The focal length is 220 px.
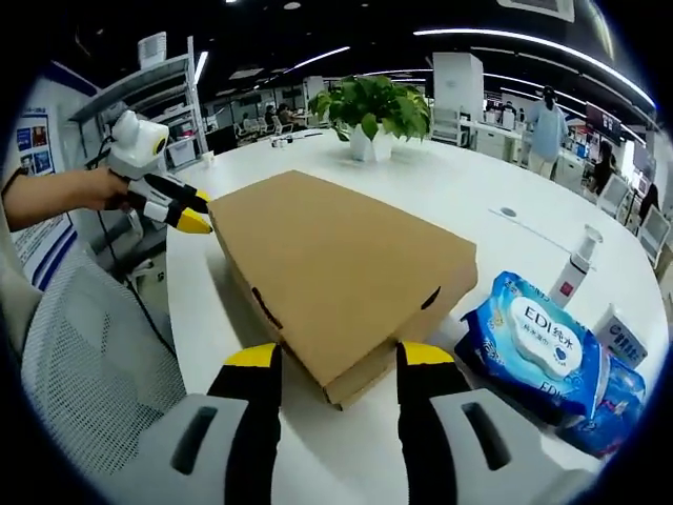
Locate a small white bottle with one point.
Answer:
(576, 268)

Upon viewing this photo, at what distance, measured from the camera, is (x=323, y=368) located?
90 mm

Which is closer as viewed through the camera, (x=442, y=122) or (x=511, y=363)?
(x=511, y=363)

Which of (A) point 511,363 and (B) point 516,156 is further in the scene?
(B) point 516,156

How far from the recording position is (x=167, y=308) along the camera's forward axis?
1179 mm

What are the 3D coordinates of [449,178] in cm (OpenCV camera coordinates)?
(30.1, -19.0, 52.2)

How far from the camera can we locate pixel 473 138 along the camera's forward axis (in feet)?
8.57

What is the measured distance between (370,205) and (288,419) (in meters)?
0.20

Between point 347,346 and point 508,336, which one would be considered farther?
point 508,336

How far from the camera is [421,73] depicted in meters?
4.29

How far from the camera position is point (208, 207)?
256 millimetres

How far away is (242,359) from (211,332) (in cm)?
16.3

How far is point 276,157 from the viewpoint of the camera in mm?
872

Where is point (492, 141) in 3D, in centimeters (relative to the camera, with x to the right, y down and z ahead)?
(202.9, -140.6, 212.5)

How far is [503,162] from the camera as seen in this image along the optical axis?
682 millimetres

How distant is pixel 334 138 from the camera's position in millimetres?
1105

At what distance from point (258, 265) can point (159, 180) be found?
9.22 inches

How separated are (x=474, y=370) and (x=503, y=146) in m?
3.12
